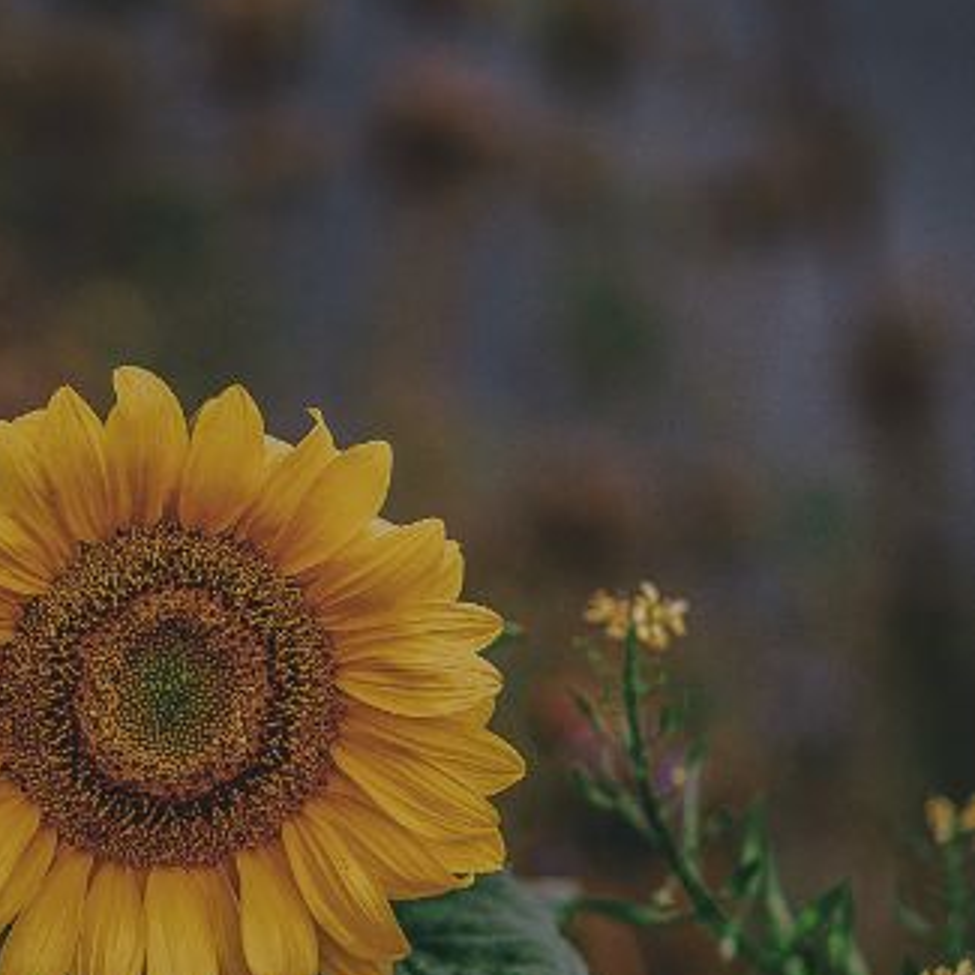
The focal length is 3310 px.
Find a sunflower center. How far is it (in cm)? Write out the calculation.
Position in the image: (166, 697)
Endpoints: (25, 793), (304, 604)
Size in the image = sqrt((304 - 25)^2 + (793 - 604)^2) = 337 px
Actual size ≈ 7.0 cm
Distance = focal length * actual size / size in the image = 3310 * 7.0 / 337 = 68.8 cm
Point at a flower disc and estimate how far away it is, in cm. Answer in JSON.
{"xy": [169, 715], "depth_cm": 68.9}
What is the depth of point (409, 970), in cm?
68.5
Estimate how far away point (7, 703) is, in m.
0.694
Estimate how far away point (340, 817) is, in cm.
68.5
